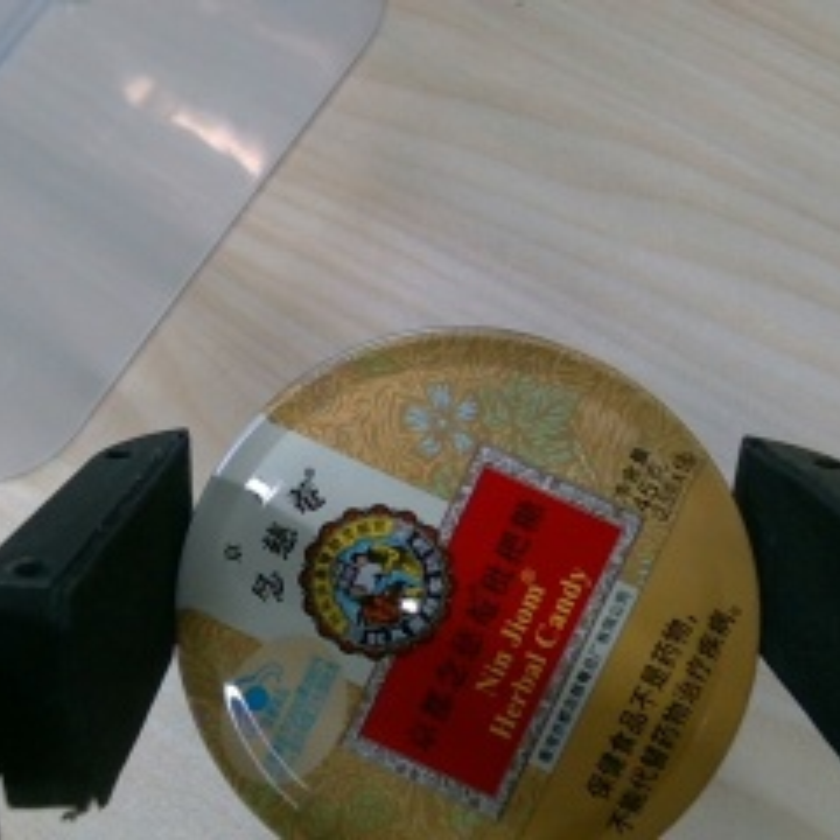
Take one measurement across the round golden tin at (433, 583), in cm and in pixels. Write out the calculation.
True size ≈ 5.8 cm
Edge pixels: (179, 586), (753, 580)
Apparent size = √((753 - 179)² + (586 - 580)²) = 574 px
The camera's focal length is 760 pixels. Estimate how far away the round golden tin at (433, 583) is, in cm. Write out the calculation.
Depth = focal length · true size / apparent size = 760 · 5.8 / 574 = 7.7 cm
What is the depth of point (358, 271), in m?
0.186
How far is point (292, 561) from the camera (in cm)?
7.7
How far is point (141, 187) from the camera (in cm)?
19.4
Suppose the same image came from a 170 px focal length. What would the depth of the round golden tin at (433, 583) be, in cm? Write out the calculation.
Depth = focal length · true size / apparent size = 170 · 5.8 / 574 = 1.7 cm
